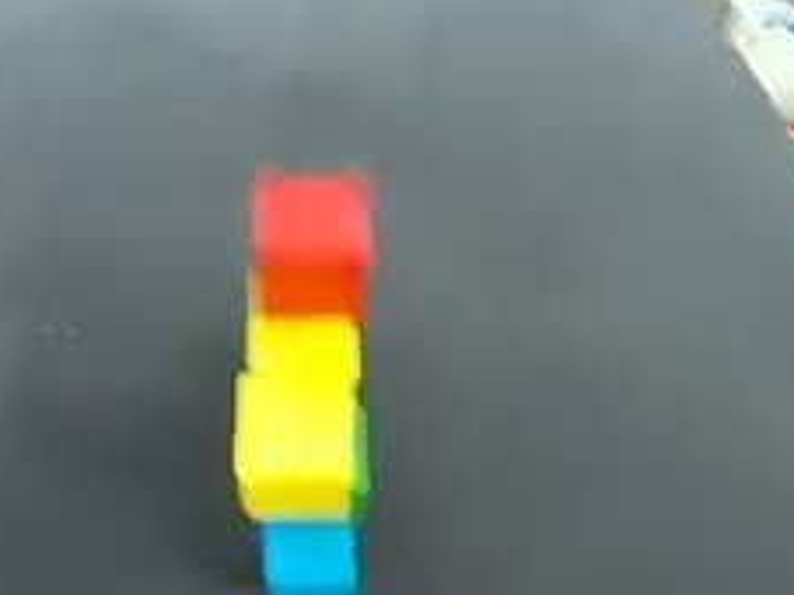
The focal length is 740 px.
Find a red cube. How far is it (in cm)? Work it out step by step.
Pixel: (313, 218)
Endpoints: (313, 176), (313, 313)
Apparent size = 313 - 176 = 137 px
Actual size ≈ 3.9 cm
Distance from the camera = focal length * actual size / apparent size = 740 * 3.9 / 137 = 21.1 cm
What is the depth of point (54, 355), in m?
0.302
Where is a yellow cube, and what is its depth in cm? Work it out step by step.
Pixel: (288, 442)
Endpoints: (297, 383), (297, 516)
Apparent size = 516 - 383 = 133 px
Actual size ≈ 3.7 cm
Distance from the camera = focal length * actual size / apparent size = 740 * 3.7 / 133 = 20.6 cm
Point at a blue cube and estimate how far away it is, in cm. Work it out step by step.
Pixel: (306, 551)
Endpoints: (264, 565), (355, 565)
Apparent size = 355 - 264 = 91 px
Actual size ≈ 3.0 cm
Distance from the camera = focal length * actual size / apparent size = 740 * 3.0 / 91 = 24.4 cm
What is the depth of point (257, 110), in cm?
39.8
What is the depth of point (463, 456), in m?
0.296
